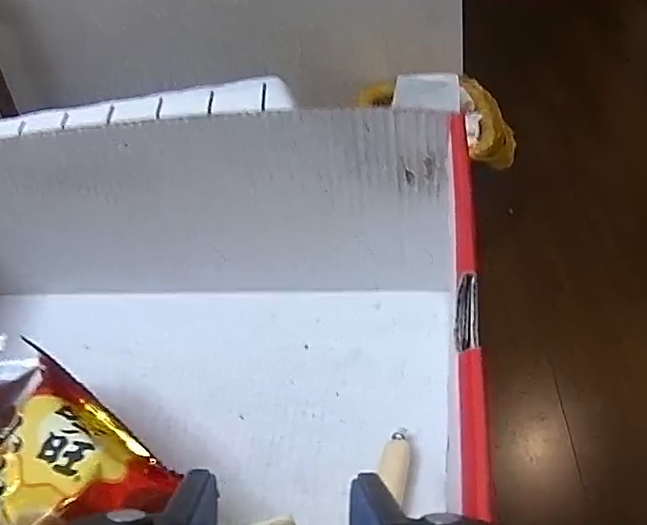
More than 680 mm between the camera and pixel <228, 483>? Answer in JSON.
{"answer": false}
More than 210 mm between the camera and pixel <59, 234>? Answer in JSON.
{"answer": true}
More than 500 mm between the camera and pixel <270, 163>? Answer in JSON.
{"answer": false}
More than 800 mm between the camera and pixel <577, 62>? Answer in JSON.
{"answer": true}
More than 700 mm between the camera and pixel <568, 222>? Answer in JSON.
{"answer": true}
